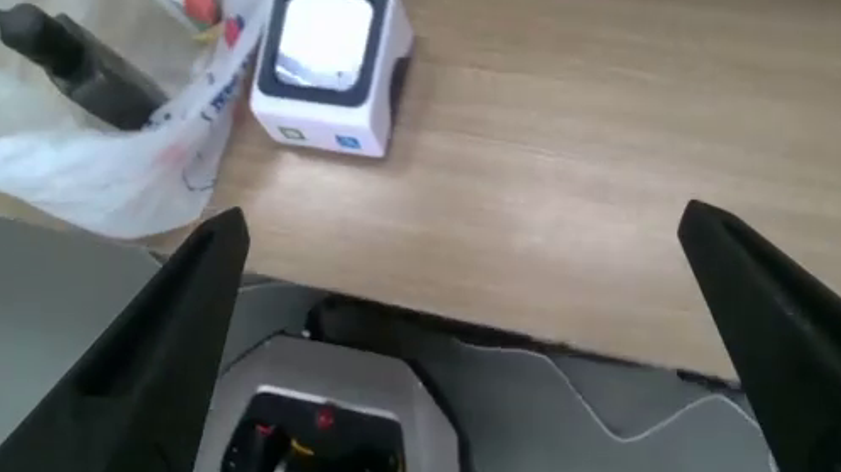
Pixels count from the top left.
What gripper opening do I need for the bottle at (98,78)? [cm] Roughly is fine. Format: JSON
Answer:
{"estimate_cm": 4}
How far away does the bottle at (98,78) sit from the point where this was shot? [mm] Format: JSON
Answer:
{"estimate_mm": 380}
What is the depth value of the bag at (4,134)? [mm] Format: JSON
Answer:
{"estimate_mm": 391}
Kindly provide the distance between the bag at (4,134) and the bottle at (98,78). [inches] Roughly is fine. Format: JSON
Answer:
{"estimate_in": 3}
